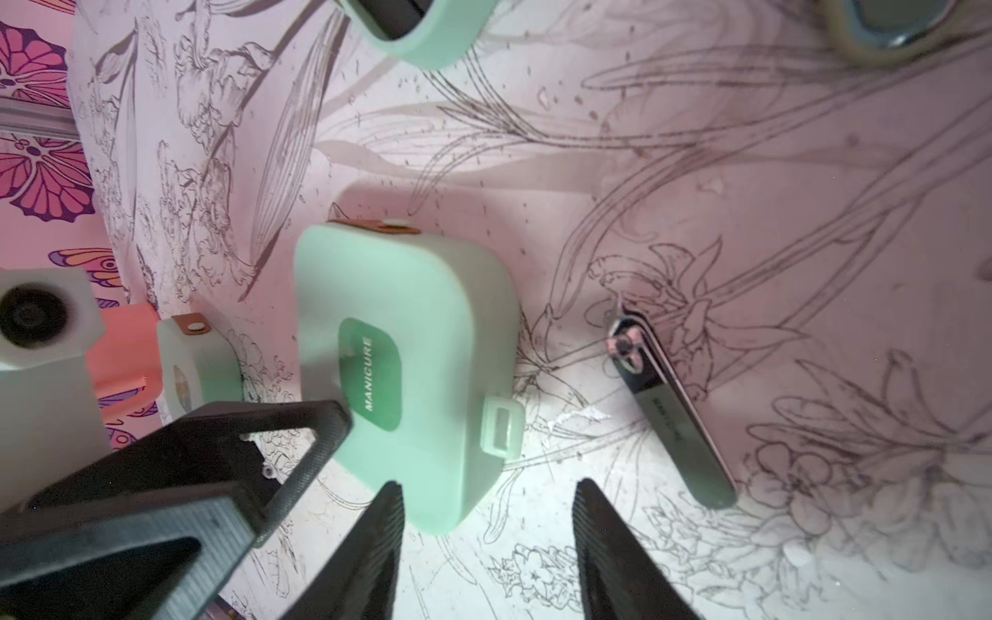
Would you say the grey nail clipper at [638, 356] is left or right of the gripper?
Right
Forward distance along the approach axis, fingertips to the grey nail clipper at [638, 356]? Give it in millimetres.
16 mm
